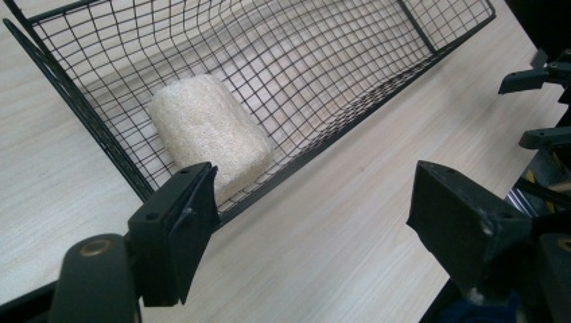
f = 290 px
Let me know the depth of the cream fuzzy block at <209, 131>.
Answer: about 0.187 m
I'd like the real length of the cream fuzzy block at <209, 131>, please.
Answer: about 0.083 m
Is the cream fuzzy block at <209, 131> more than 0.03 m in width? True or false?
Answer: true
